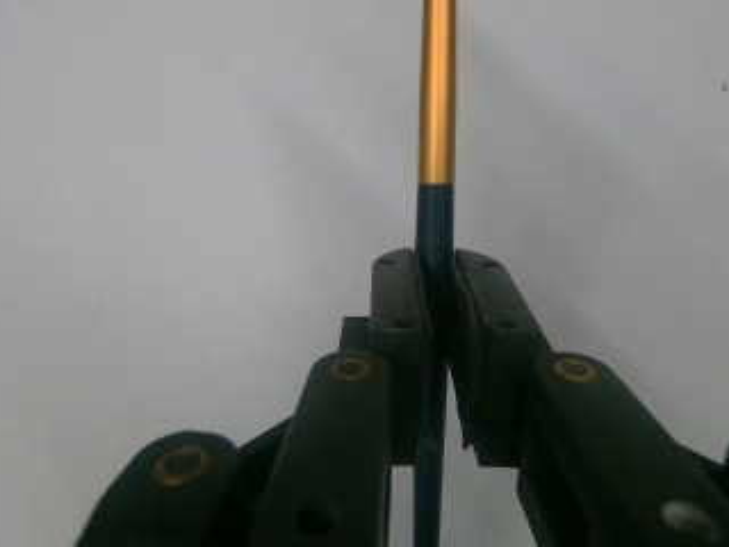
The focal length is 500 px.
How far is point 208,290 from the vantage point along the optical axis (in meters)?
0.170

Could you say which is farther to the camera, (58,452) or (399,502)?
(58,452)

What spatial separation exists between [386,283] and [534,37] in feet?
0.424

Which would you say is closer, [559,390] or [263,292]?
[559,390]

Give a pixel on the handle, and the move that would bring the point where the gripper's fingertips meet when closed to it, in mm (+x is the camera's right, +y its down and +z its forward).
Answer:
(433,240), offset (-2, -13, -21)

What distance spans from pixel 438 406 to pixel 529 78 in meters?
0.126

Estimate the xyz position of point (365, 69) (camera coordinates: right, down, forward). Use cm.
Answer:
(0.1, -7.3, 17.7)

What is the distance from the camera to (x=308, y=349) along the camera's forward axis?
0.161 meters

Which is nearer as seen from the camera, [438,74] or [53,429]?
[438,74]

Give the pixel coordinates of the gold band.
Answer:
[436,92]

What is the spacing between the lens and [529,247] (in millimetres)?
156

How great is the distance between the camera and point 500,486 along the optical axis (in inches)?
5.64

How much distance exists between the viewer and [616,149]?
0.517 feet

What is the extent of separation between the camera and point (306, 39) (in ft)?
0.603

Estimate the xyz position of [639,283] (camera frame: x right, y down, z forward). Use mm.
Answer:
(85, 3, 148)

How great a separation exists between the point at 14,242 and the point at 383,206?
135 millimetres

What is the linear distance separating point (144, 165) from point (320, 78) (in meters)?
0.071

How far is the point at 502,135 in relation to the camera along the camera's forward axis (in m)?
0.165

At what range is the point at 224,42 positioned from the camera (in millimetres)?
189
